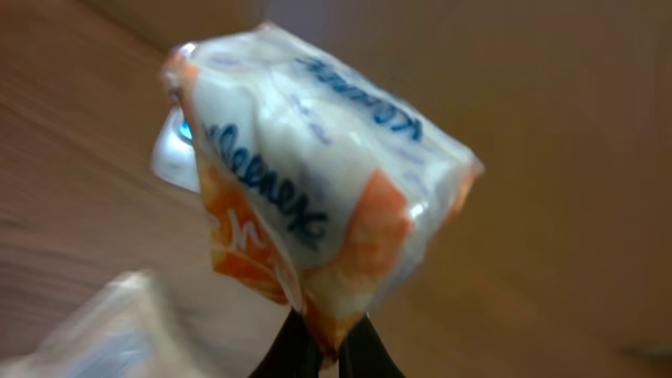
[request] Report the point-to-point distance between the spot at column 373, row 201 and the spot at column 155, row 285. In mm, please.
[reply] 336 millimeters.
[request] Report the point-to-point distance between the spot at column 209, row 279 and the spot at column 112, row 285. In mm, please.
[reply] 89 millimeters.
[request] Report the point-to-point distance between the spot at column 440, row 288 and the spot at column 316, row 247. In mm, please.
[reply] 466 millimeters.
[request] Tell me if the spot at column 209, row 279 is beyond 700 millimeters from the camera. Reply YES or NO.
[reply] NO.
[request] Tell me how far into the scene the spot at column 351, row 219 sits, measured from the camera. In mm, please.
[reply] 64 millimeters.
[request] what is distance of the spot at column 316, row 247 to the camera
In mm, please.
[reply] 67 millimeters.
